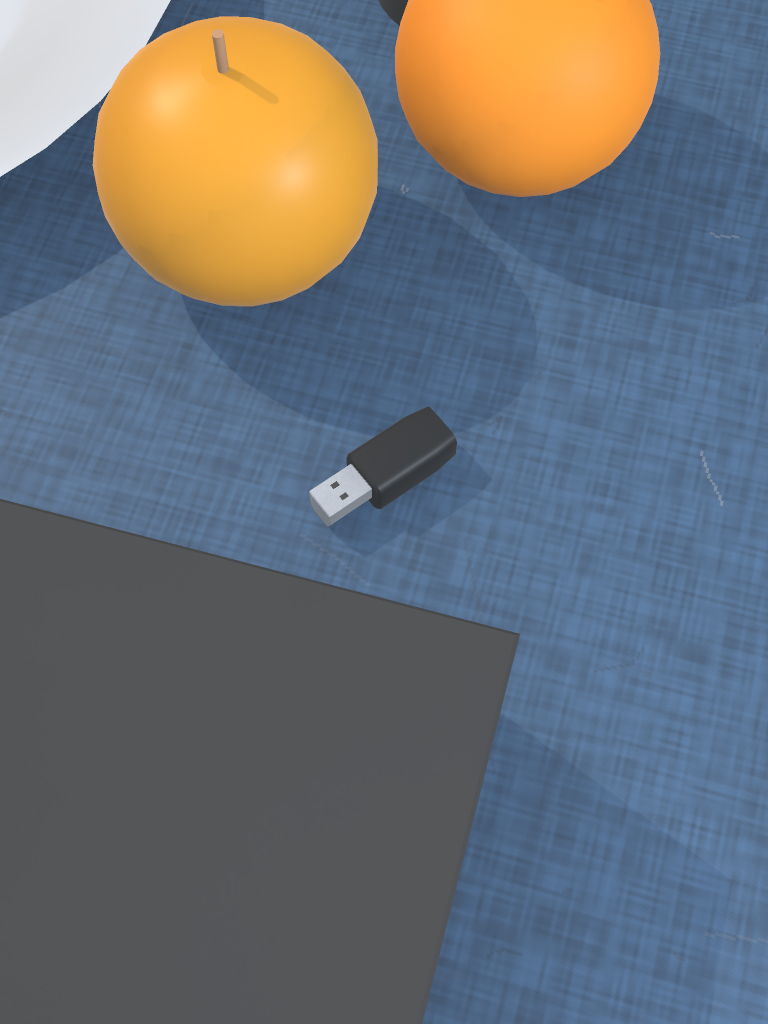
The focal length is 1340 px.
**What's the camera's distance to the surface at (x=657, y=654) in centimeters? Format: JSON**
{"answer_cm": 29.5}

**I need to know which of the surface at (x=102, y=717) and the plug at pixel (x=386, y=466) is farther from the camera. Format: JSON**
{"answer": "plug at pixel (x=386, y=466)"}

**Which is nearer to the camera, would you say: the surface at (x=161, y=739) or the surface at (x=2, y=100)? Format: JSON**
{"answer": "surface at (x=161, y=739)"}

**Next: the surface at (x=371, y=843) or the surface at (x=684, y=830), which is closer to the camera? Format: JSON**
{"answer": "surface at (x=371, y=843)"}

